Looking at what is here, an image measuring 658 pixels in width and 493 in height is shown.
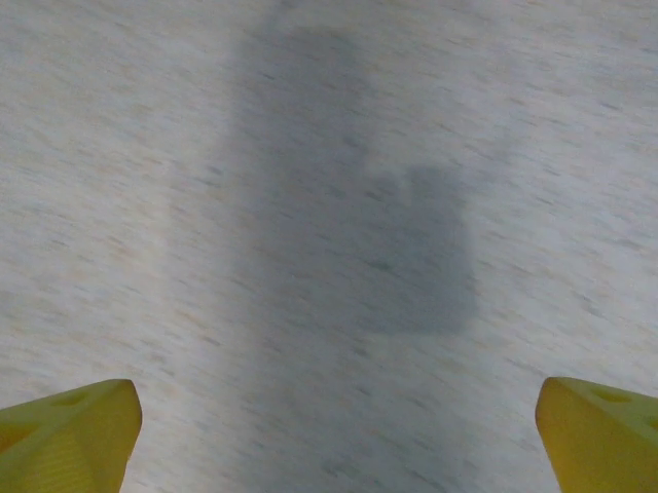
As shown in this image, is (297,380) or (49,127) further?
(49,127)

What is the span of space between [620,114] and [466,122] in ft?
0.274

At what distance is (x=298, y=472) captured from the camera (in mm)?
178

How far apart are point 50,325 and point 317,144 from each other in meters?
0.172

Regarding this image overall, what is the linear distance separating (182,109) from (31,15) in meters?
0.146

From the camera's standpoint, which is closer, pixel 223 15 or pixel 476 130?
pixel 476 130

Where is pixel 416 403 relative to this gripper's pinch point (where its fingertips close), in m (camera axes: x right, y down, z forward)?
(0.038, 0.035, 0.090)

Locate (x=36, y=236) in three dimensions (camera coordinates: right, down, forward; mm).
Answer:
(-167, -8, 226)

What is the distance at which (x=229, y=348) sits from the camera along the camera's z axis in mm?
198

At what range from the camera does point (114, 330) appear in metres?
0.205

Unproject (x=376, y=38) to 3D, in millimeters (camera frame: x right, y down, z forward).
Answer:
(29, -132, 248)

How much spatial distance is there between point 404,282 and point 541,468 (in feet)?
0.325

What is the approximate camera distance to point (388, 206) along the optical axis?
214 mm

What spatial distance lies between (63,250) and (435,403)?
21.2 cm

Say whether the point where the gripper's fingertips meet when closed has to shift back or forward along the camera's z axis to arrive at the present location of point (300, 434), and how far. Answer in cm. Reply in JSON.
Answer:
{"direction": "forward", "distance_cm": 9.0}

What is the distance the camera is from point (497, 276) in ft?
0.649

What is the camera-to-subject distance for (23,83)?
10.27 inches

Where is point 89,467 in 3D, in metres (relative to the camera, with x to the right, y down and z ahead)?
(-0.046, 0.042, 0.077)

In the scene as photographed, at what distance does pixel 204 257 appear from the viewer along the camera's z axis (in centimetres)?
21.4

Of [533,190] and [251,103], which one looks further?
[251,103]

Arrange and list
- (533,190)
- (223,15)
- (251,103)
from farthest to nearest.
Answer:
(223,15), (251,103), (533,190)

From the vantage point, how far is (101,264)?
21.7 centimetres

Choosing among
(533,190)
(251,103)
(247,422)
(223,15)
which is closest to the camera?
(247,422)

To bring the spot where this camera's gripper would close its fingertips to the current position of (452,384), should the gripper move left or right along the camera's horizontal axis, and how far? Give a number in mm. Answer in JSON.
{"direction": "right", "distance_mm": 55}

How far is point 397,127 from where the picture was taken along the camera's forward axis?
0.748ft

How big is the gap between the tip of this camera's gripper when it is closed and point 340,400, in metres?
0.100
